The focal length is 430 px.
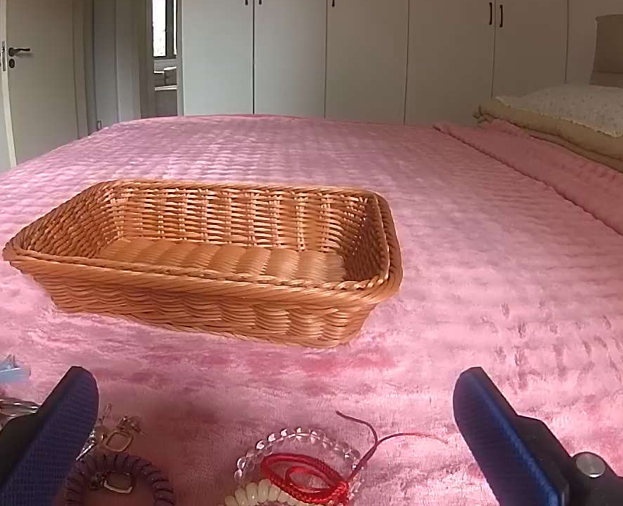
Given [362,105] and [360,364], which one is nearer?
[360,364]

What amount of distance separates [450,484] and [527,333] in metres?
0.168

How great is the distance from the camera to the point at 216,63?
1965mm

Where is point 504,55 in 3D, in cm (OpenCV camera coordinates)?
(104.8, -105.1, 197.5)

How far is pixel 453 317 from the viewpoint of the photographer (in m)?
0.330

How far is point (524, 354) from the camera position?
0.284 metres

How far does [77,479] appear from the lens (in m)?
0.166

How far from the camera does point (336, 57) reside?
198.5 centimetres

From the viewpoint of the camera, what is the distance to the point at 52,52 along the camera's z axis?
2.144m

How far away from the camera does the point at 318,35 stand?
6.347 feet

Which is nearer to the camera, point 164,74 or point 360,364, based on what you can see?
point 360,364

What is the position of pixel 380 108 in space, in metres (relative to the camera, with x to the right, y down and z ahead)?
(0.360, -0.734, 2.100)

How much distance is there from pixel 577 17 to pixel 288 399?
257.0cm

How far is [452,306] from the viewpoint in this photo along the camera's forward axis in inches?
13.54

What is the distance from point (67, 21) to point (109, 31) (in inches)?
46.40

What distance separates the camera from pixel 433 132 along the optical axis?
1.276 metres

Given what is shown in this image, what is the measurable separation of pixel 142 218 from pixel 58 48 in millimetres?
2647

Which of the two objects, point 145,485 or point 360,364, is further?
point 360,364

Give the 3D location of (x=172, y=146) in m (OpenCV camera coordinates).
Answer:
(-0.307, -0.238, 0.903)

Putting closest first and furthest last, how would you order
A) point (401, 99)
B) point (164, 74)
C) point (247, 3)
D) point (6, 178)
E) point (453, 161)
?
point (6, 178) < point (453, 161) < point (247, 3) < point (401, 99) < point (164, 74)

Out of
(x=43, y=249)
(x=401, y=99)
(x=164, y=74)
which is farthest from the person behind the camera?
(x=164, y=74)

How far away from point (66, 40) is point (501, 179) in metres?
2.813

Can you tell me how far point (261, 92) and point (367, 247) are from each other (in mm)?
1903
